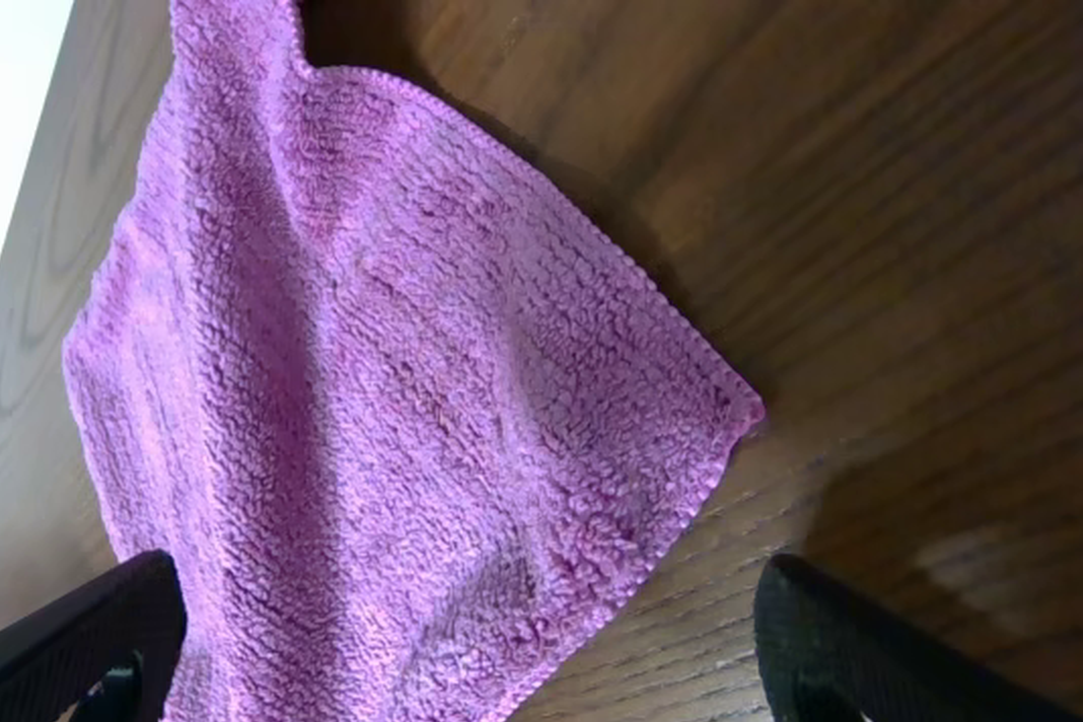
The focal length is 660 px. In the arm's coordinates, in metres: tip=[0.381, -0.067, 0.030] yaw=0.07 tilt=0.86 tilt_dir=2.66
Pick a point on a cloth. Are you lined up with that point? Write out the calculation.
Cloth: at (414, 416)
Where the gripper would land if lowered vertically: (591, 553)
Gap right in the image ≈ -0.053 m
Gap up in the image ≈ 0.021 m
Image right, in the arm's axes = (cos(yaw), sin(yaw)) = (cos(0.07), sin(0.07)) = (0.998, 0.070)
Image up, in the arm's axes = (-sin(yaw), cos(yaw)) = (-0.070, 0.998)
Move = gap right · image right + gap up · image up = -0.053 · (0.998, 0.070) + 0.021 · (-0.070, 0.998) = (-0.054, 0.017) m
New position = tip + move = (0.381, -0.067) + (-0.054, 0.017) = (0.327, -0.050) m
Distance to move = √((-0.054)² + 0.017²) = 0.057 m
Lined up (within 0.02 m)? 0.057 ≥ 0.02, so no
